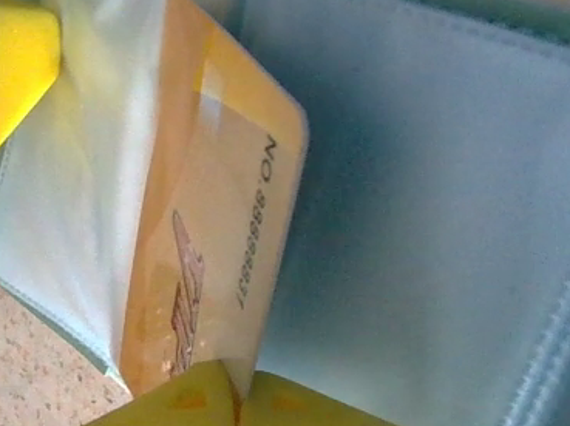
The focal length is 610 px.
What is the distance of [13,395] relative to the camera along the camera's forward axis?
18.7 centimetres

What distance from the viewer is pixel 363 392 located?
0.321 feet

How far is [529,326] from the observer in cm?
8.1

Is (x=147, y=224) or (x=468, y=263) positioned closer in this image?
(x=468, y=263)

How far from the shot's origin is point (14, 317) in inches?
7.02

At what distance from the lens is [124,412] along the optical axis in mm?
76

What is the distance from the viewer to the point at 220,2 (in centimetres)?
10.3

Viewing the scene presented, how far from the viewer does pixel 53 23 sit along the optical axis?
4.92 inches

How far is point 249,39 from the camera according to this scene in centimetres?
10.0

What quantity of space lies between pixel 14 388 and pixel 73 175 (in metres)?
0.087

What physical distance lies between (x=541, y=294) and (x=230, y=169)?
0.044m

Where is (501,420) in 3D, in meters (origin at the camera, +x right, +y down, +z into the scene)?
(0.029, 0.028, 0.086)

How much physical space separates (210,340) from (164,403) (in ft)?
0.051

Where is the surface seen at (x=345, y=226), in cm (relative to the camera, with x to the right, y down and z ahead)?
(0.9, 0.2, 9.4)

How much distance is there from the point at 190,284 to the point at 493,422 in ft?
0.158

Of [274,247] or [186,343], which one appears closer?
[274,247]

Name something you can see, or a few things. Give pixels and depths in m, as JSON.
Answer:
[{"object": "card holder", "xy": [461, 187], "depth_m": 0.083}, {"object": "orange card", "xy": [212, 202], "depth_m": 0.092}]
